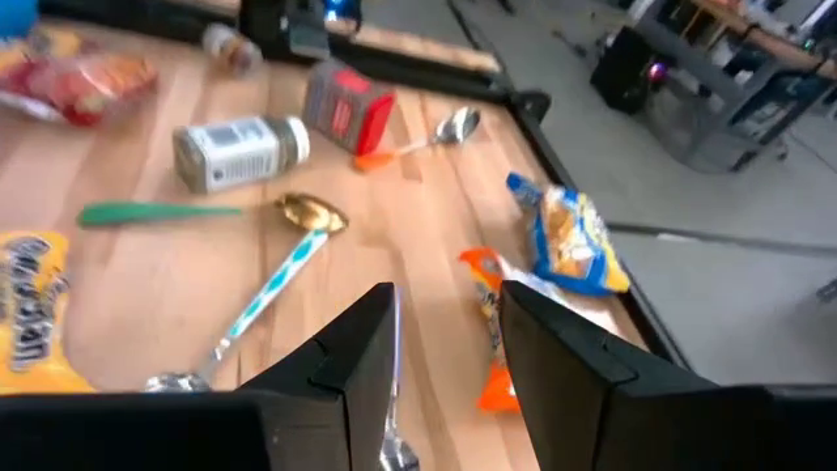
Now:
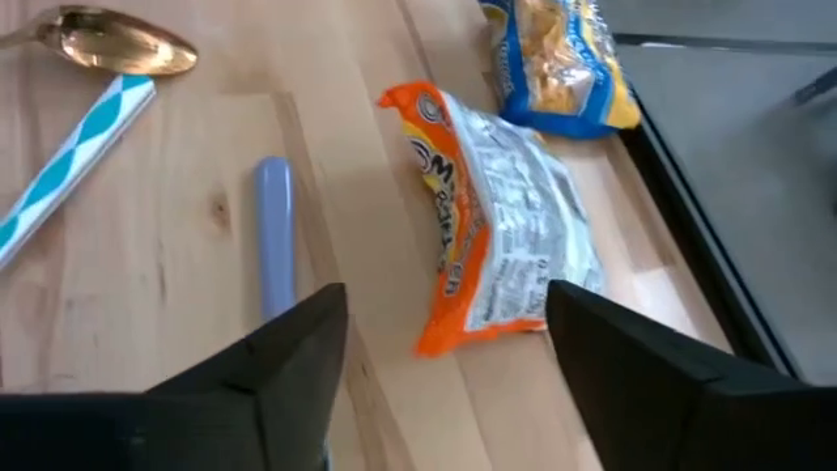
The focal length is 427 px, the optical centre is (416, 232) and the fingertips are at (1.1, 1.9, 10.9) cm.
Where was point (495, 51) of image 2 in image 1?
[527, 234]
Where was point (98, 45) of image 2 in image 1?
[303, 213]
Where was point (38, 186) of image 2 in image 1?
[272, 283]
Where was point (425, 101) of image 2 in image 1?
[486, 259]
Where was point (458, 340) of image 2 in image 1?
[502, 404]
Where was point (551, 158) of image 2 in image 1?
[567, 304]
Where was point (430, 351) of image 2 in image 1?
[486, 406]
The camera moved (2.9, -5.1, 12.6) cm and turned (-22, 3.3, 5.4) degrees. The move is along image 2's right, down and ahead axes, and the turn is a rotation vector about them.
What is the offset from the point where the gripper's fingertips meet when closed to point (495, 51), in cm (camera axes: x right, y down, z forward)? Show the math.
Same point in image 1: (527, 234)
Lens distortion: small
Without the rotation = (527, 234) rotated by (22, -3.3, -5.4) degrees = (500, 53)
Disparity in x = 500 - 495 = 5 px, too small to triangulate
Estimated depth ~ 29.0 cm
Right of the camera = (x - centre x) * depth / focal length = (495 - 416) * 29.0 / 427 = 5.4 cm
Down from the camera = (y - centre y) * depth / focal length = (51 - 232) * 29.0 / 427 = -12.3 cm
From the fingertips = (right, down, depth) - fingertips = (5.4, -12.3, 29.0) - (1.1, 1.9, 10.9) = (4.3, -14.2, 18.1) cm
Between the fingers? no
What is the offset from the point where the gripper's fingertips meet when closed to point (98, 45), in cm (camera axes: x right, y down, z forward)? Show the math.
Same point in image 1: (303, 213)
Lens distortion: small
Without the rotation = (303, 213) rotated by (22, -3.3, -5.4) degrees = (254, 49)
Disparity in x = 254 - 98 = 156 px
Pixels from centre = 254 - 416 = -162 px
Depth = (focal length * move right - pixels from centre * move ahead) / disparity = (427 * 2.9 - (-162) * 12.6) / 156 = (1238.3 - (-2041.2)) / 156 = 3279.5 / 156 = 21.0 cm
Right of the camera ~ -15.9 cm
Down from the camera ~ -9.4 cm
From the fingertips = (right, down, depth) - fingertips = (-15.9, -9.4, 21.0) - (1.1, 1.9, 10.9) = (-17.0, -11.3, 10.1) cm
Between the fingers? no
